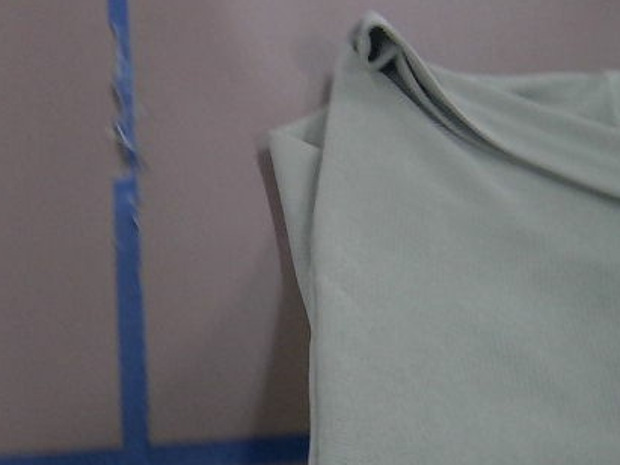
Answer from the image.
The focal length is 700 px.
From where the camera stands, is the spot at pixel column 18, row 224 or the spot at pixel column 236, row 52 closer?
spot at pixel column 18, row 224
From where the camera stands, is the spot at pixel column 135, row 405 or the spot at pixel column 359, row 139 closer?
spot at pixel column 135, row 405
From where the camera stands, is the spot at pixel column 177, row 310 or the spot at pixel column 135, row 132 closer?
spot at pixel column 177, row 310
